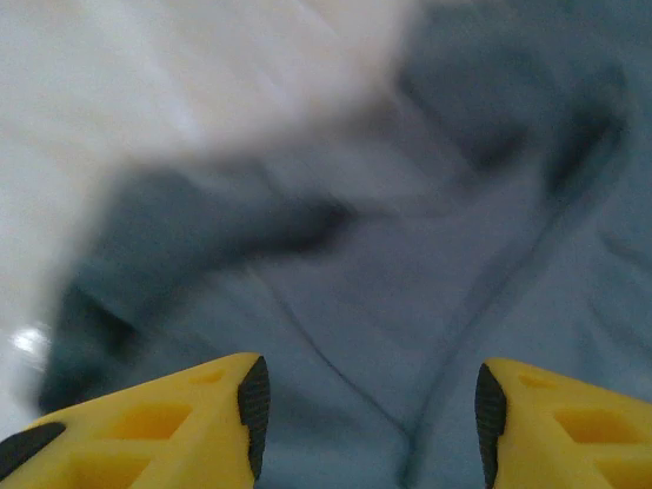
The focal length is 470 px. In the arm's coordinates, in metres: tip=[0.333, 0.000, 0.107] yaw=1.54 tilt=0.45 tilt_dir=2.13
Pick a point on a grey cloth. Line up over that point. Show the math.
Grey cloth: pixel (590, 258)
Where the gripper would land: (282, 250)
Error right in the image ≈ 0.155 m
Error up in the image ≈ -0.020 m
Image right, in the arm's axes = (cos(yaw), sin(yaw)) = (cos(1.54), sin(1.54)) = (0.031, 1.000)
Image up, in the arm's axes = (-sin(yaw), cos(yaw)) = (-1.000, 0.031)
Move = error right × image right + error up × image up = 0.155 × (0.031, 1.000) + (-0.020) × (-1.000, 0.031) = (0.025, 0.154) m
Target = tip + move = (0.333, 0.000) + (0.025, 0.154) = (0.358, 0.154) m
Distance to move = √(0.025² + 0.154²) = 0.156 m
Already lined up (within 0.02 m)? 0.156 ≥ 0.02, so no
